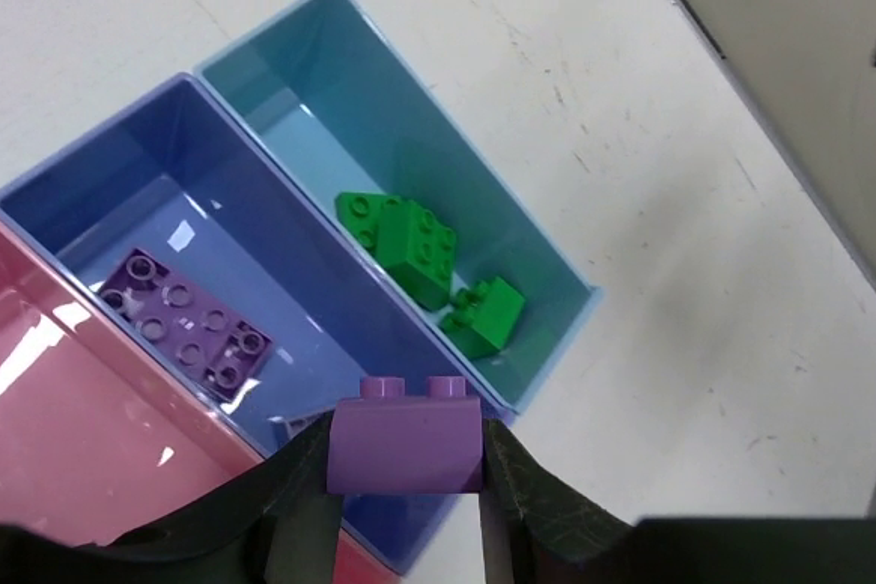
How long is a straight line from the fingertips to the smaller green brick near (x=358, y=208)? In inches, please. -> ~6 in.
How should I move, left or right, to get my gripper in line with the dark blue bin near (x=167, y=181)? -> Left.
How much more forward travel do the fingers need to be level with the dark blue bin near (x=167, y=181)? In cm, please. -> ~13 cm.
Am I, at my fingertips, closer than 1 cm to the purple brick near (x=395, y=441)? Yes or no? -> No.
